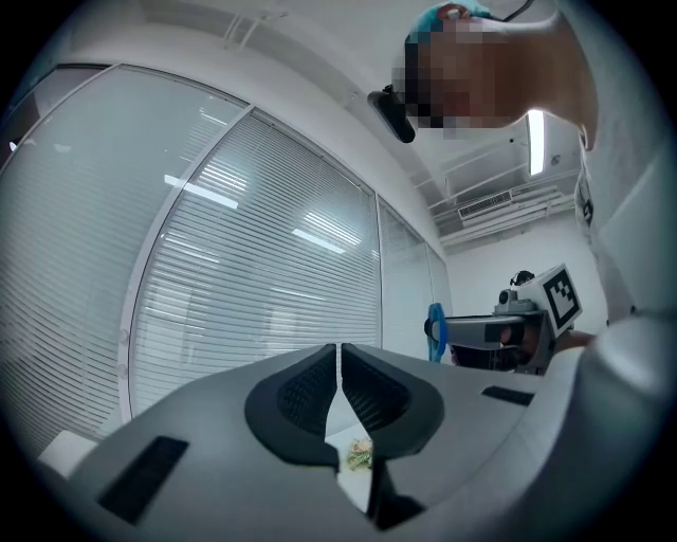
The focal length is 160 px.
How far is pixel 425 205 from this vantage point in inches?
99.29

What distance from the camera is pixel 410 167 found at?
2.112 metres

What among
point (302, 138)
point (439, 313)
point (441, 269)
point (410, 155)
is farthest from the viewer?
point (441, 269)

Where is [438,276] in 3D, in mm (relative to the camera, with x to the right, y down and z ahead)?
(1402, 103, 2048)

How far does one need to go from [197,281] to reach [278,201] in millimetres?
452

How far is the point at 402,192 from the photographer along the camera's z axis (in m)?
1.779

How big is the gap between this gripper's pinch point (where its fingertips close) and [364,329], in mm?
769

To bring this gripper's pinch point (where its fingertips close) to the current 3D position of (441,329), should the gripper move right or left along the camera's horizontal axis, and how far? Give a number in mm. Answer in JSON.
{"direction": "right", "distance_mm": 99}

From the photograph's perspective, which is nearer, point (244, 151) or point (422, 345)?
point (244, 151)

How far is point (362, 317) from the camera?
2.717 feet

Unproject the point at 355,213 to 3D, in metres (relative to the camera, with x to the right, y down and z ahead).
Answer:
(0.109, -0.369, 1.009)

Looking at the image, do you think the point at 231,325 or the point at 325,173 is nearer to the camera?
the point at 231,325

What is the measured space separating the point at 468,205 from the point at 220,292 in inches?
121.53

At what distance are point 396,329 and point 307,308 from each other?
67.8 cm

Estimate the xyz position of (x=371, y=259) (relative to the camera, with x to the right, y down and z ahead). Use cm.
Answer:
(20.8, -6.2, 100.5)

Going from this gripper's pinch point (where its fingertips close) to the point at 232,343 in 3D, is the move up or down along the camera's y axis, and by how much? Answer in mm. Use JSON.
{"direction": "down", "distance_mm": 181}

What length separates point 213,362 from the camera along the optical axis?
0.369 meters

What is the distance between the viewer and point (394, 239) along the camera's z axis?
1280 millimetres

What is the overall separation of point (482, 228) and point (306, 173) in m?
2.784

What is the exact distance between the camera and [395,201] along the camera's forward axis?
4.923 feet

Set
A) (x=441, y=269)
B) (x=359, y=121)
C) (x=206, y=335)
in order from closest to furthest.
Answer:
1. (x=206, y=335)
2. (x=359, y=121)
3. (x=441, y=269)

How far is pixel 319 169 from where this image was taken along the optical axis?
879 mm

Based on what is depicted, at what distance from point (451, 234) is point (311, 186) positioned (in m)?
2.728

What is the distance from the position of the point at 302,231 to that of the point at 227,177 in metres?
0.386

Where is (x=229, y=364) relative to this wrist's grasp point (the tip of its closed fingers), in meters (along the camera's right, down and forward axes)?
(-0.354, 0.246, 0.289)

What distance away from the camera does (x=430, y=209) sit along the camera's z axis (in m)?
2.653

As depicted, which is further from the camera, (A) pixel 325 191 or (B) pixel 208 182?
(A) pixel 325 191
